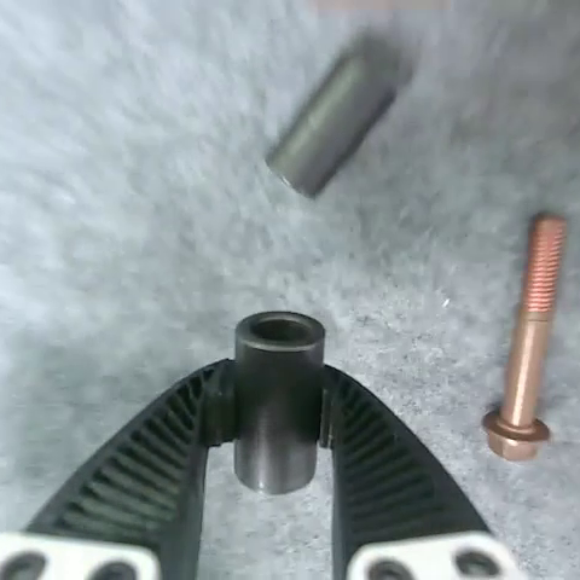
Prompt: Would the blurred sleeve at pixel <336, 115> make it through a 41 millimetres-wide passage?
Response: Yes

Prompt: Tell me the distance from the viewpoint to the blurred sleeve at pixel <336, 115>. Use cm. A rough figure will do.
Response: 14 centimetres from the camera.

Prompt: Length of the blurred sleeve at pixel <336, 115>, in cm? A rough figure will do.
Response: Best guess, 5 centimetres.

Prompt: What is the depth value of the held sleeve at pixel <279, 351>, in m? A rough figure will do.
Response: About 0.11 metres.

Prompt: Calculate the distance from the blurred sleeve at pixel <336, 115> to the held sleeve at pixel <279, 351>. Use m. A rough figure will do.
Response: Around 0.06 metres.

